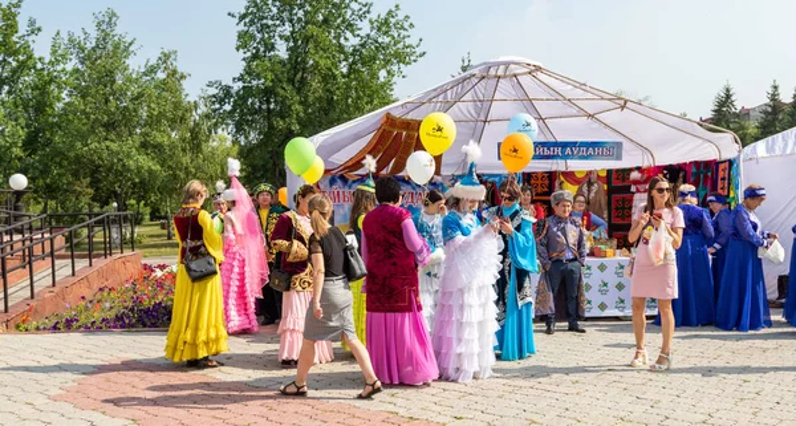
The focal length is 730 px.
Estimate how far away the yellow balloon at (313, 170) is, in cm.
804.7
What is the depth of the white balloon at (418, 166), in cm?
692.6
